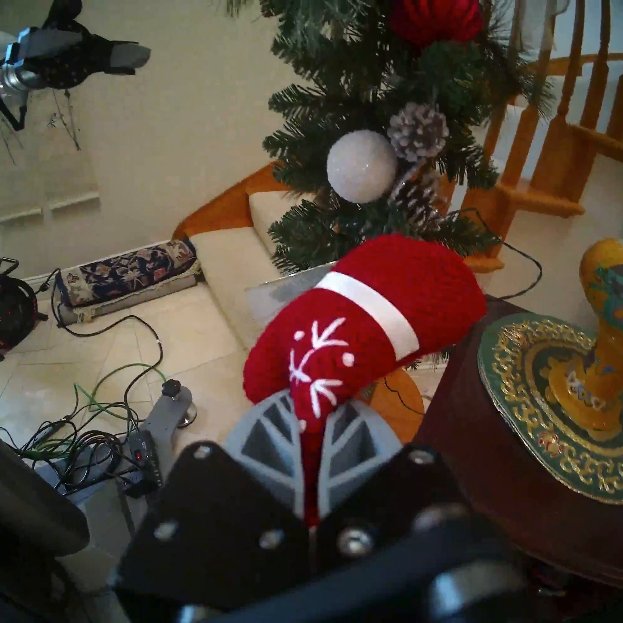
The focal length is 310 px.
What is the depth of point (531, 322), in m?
0.369
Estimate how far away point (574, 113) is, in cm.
61.8
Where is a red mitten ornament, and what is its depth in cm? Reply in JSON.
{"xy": [353, 322], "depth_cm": 9.5}
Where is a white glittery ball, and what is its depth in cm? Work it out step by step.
Position in the image: (362, 165)
Opposite edges: (338, 139), (384, 192)
Size in the image = sqrt((384 - 338)**2 + (192 - 139)**2) = 70 px
Actual size ~ 6.6 cm
Depth = focal length * actual size / size in the image = 310 * 6.6 / 70 = 29.2 cm
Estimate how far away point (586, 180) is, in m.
0.640
